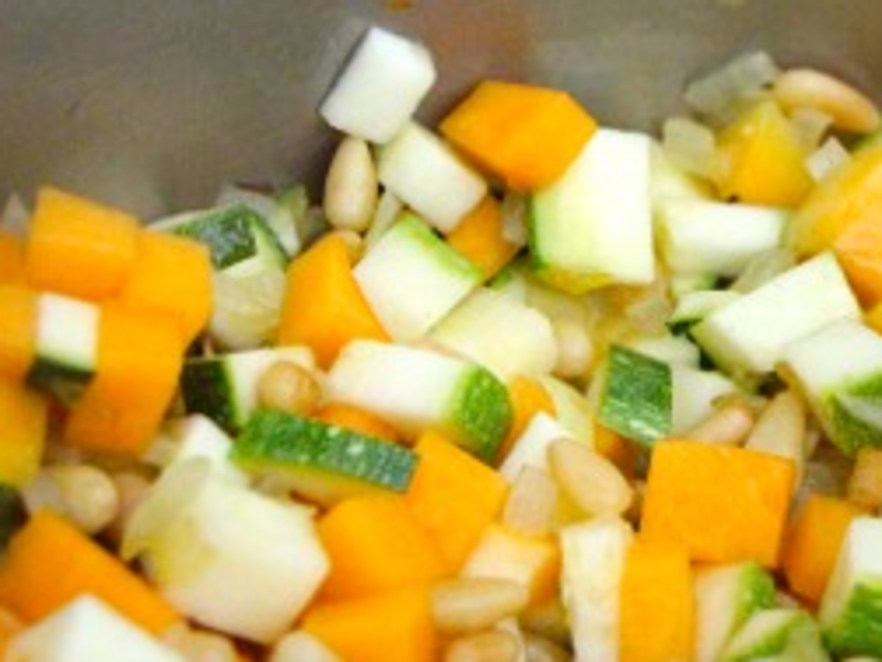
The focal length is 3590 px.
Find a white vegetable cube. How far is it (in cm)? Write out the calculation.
Location: (225, 551)
Edge pixels: (145, 499), (306, 600)
Span in the image = √((306 - 145)² + (600 - 499)²) = 190 px
Real span ≈ 1.5 cm
Distance from the camera = focal length · real span / span in the image = 3590 · 1.5 / 190 = 28.3 cm
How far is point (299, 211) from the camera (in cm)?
33.1
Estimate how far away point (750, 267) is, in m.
0.337
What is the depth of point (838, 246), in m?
0.331
